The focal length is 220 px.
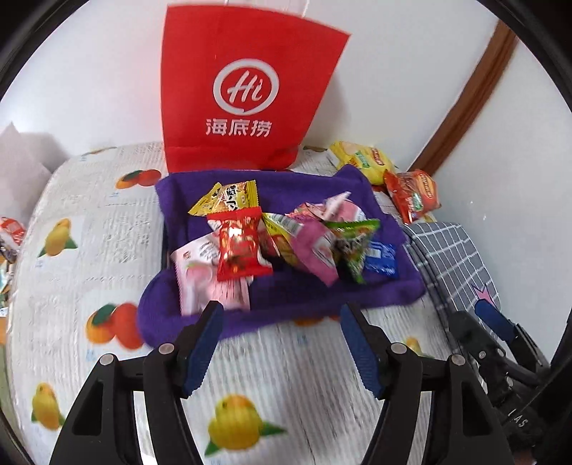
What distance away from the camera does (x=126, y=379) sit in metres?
0.058

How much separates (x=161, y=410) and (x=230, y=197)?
236mm

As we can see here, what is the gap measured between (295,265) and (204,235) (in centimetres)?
11.9

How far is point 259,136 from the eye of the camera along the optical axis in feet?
0.989

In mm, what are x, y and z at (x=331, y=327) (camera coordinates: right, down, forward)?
(59, 93, 245)

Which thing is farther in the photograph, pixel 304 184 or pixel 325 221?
pixel 304 184

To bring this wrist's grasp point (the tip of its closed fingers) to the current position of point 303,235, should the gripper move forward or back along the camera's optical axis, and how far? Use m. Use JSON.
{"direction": "forward", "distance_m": 0.091}

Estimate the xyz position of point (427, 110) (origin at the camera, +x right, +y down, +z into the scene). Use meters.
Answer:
(0.390, -0.372, 0.408)

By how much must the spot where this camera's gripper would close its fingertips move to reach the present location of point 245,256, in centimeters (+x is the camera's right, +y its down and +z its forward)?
(-3.5, -2.8, 7.7)

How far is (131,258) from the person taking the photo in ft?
0.726

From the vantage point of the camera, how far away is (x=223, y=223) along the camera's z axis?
208mm

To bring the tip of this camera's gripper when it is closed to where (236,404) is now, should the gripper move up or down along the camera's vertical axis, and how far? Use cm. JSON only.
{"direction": "down", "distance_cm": 11.8}

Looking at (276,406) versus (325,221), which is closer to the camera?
(276,406)

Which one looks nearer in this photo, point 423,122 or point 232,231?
point 232,231

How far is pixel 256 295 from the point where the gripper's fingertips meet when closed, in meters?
0.114

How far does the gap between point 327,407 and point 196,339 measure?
19.2cm

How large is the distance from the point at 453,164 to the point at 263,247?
0.641 m

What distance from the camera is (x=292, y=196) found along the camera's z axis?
33.8 cm

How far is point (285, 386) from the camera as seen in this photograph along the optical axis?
19.6cm

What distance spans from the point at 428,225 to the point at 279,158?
1.081ft

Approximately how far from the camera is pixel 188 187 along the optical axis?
0.911 ft

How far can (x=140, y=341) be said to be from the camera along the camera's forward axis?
17.7 cm

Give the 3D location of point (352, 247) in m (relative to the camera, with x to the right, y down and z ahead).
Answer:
(0.086, -0.001, 0.260)

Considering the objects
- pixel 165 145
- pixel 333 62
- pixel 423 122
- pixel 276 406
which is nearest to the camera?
pixel 276 406

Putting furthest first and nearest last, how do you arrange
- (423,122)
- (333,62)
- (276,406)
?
(423,122) → (333,62) → (276,406)

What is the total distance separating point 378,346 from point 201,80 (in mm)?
307

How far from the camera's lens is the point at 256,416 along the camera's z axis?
0.556ft
